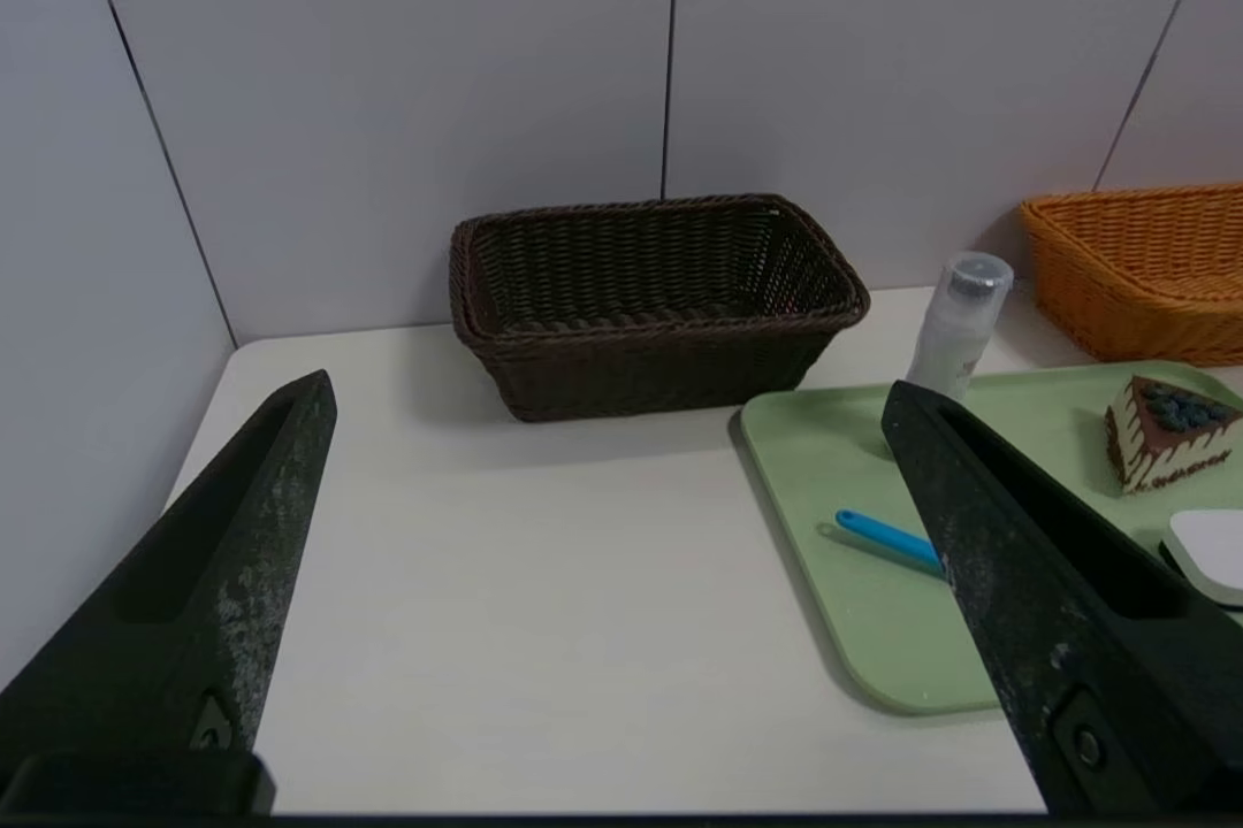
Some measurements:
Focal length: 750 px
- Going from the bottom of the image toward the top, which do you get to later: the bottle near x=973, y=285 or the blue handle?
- the bottle
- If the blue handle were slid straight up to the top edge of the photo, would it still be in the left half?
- no
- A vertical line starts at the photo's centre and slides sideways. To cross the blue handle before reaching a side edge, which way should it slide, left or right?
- right
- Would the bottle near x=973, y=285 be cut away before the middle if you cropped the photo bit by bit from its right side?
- yes
